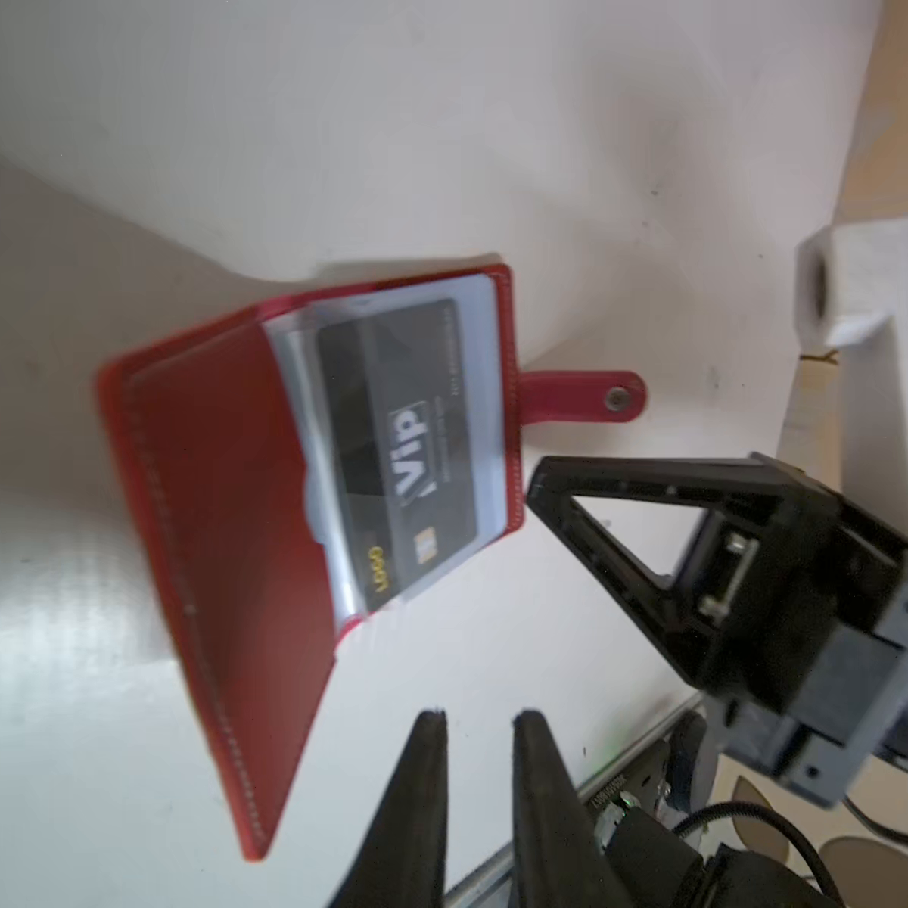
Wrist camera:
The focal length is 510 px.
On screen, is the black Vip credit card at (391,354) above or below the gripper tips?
In the photo, the black Vip credit card at (391,354) is above the gripper tips.

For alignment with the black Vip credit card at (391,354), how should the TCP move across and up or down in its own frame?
Shift 3 centimetres to the left and 4 centimetres up.

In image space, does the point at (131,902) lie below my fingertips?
Yes.

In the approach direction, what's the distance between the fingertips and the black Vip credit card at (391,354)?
Approx. 9 centimetres.

